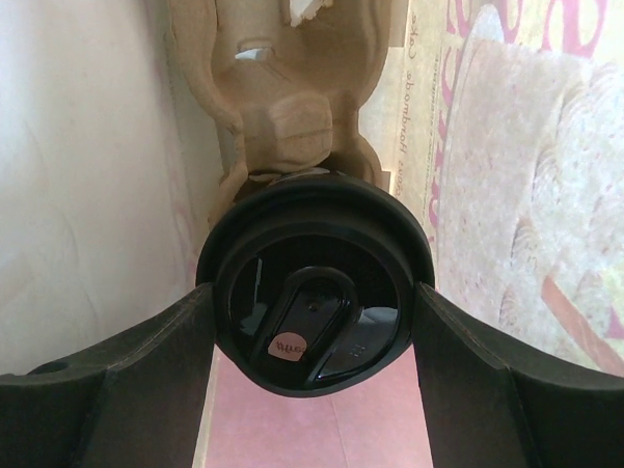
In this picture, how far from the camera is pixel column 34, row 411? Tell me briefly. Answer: Around 52mm.
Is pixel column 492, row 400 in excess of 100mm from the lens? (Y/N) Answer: N
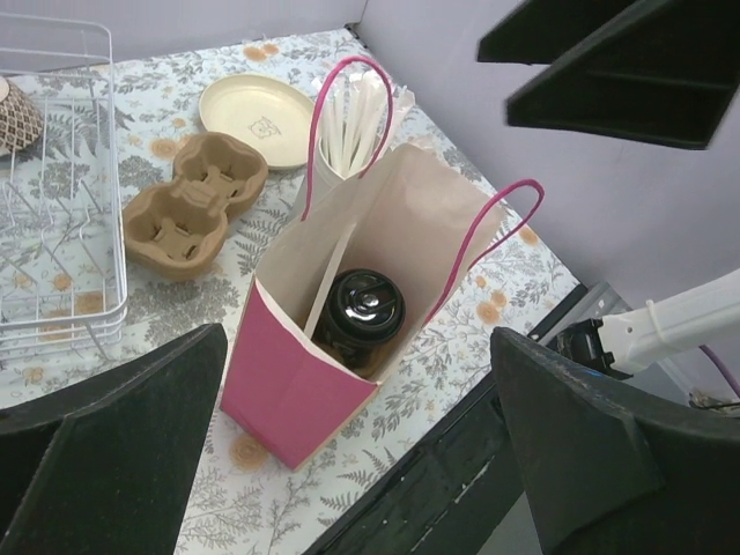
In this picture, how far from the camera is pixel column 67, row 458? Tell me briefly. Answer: Around 71mm.
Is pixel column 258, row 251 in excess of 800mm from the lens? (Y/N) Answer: N
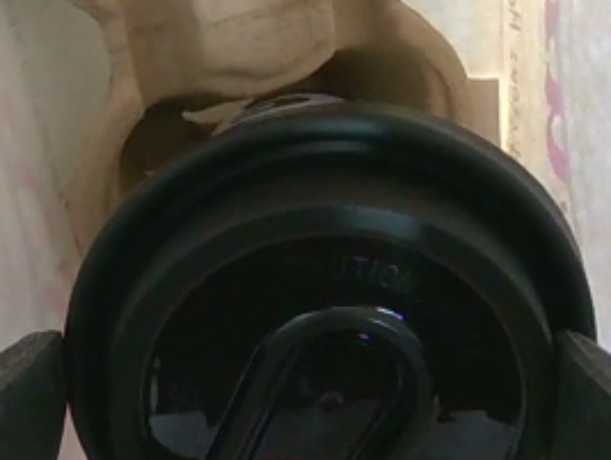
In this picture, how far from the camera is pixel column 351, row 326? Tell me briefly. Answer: Around 131mm.
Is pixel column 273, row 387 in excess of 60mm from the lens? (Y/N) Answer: Y
